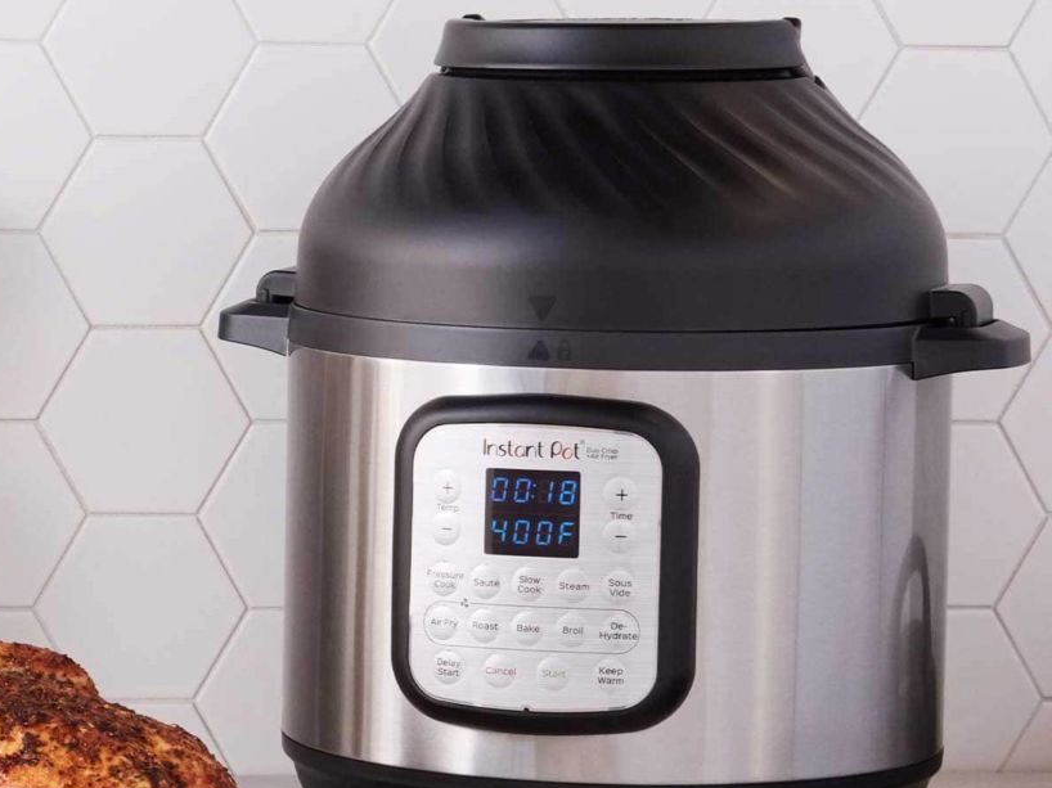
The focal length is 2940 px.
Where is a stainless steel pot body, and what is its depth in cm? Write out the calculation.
Position in the image: (759, 576)
Edge pixels: (290, 564), (943, 581)
Span in pixels = √((943 − 290)² + (581 − 564)²) = 653 px
True span ≈ 29.7 cm
Depth = focal length × true span ÷ span in pixels = 2940 × 29.7 ÷ 653 = 133.7 cm
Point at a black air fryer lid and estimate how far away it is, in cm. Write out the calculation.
Position in the image: (624, 216)
Edge pixels: (315, 203), (940, 229)
Span in pixels = √((940 − 315)² + (229 − 203)²) = 626 px
True span ≈ 28.2 cm
Depth = focal length × true span ÷ span in pixels = 2940 × 28.2 ÷ 626 = 132.4 cm
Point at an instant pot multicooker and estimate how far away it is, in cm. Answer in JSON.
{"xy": [621, 467], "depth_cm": 130.7}
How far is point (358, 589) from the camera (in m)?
1.368
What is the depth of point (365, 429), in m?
1.356
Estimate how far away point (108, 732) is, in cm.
127.9
